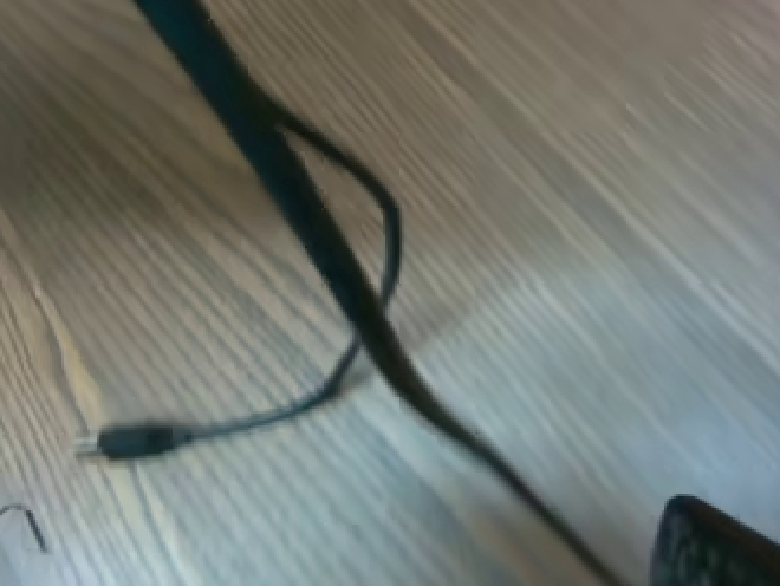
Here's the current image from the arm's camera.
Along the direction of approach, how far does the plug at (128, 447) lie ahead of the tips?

19.3 cm ahead.

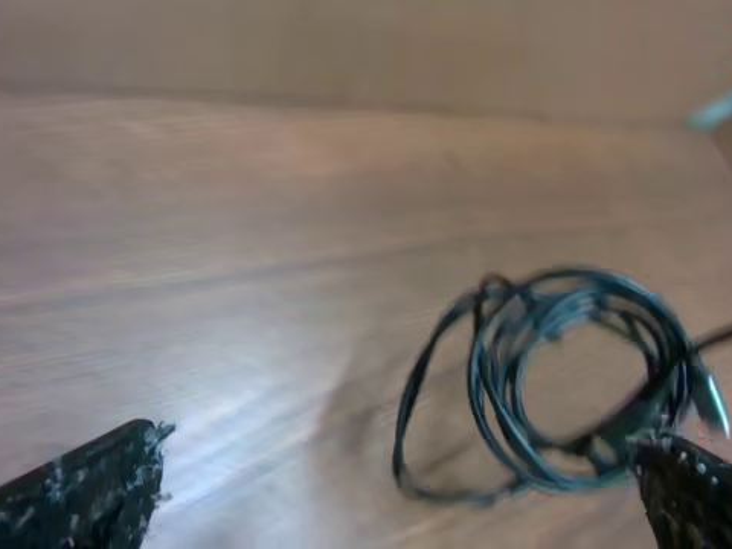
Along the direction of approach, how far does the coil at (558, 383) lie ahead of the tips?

30.6 cm ahead.

